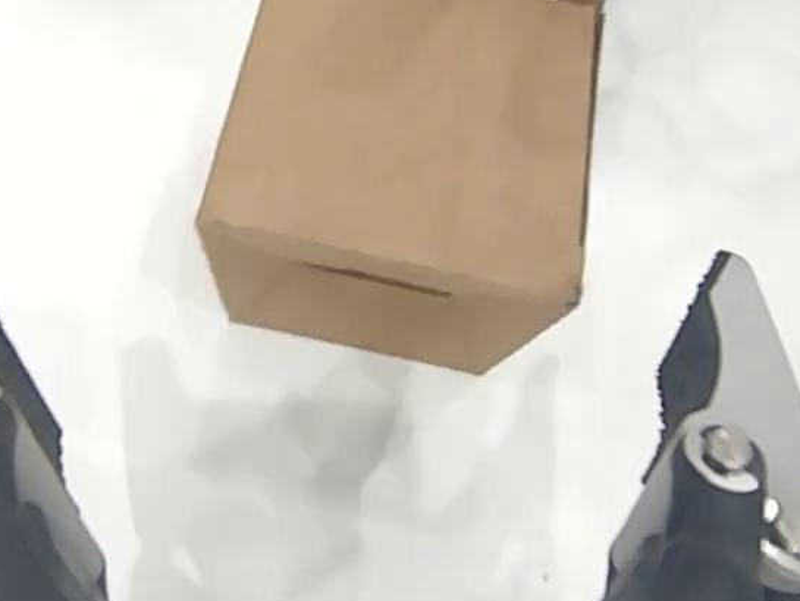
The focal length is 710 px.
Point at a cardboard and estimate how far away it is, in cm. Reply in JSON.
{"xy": [397, 193], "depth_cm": 15.0}
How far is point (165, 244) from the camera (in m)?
0.225
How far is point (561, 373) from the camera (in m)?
0.222
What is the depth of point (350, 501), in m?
0.201
